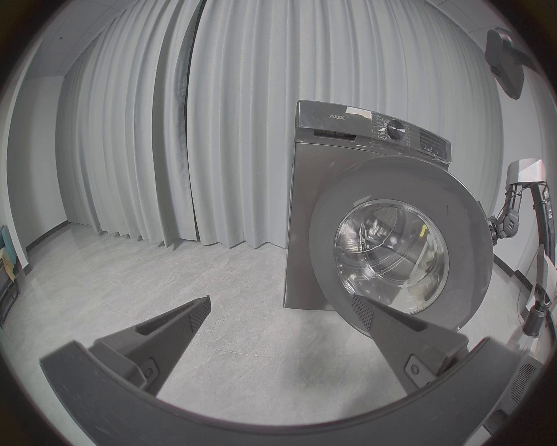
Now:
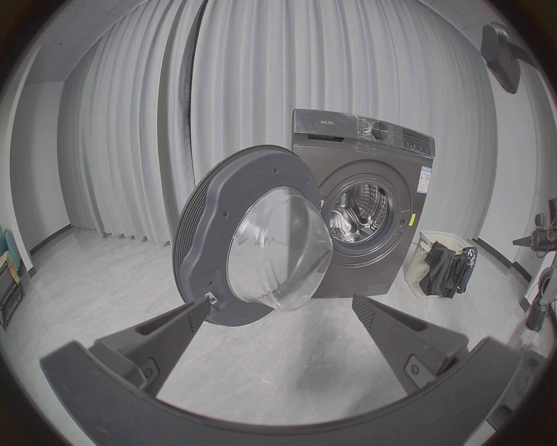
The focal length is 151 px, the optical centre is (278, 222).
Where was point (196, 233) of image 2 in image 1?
moved
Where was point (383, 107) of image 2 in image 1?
[391, 107]
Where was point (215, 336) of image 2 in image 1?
[206, 349]
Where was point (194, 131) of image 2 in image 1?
[191, 127]
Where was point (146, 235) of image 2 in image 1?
[141, 235]
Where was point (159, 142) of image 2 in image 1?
[154, 138]
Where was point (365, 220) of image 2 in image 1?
[371, 227]
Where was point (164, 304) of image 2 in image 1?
[154, 311]
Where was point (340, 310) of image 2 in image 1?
[341, 324]
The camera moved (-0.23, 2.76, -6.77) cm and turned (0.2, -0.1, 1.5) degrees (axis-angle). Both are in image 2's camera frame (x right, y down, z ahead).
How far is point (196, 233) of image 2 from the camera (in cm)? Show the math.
Same point in image 1: it moved, so can't triangulate
Depth by eye ≈ 21.6 cm
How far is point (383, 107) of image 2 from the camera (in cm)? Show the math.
Same point in image 1: (391, 107)
Lens distortion: too large to triangulate
Depth by eye ≈ 78.4 cm
